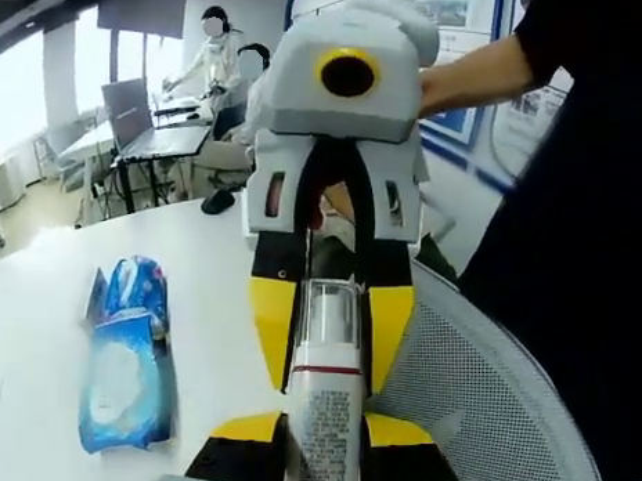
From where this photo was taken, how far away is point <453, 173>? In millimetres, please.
approximately 1384 mm
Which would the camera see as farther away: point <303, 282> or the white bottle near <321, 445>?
point <303, 282>
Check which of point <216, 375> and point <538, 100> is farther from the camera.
point <538, 100>
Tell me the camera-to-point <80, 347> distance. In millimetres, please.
approximately 312 mm
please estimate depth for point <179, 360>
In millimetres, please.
approximately 330 mm
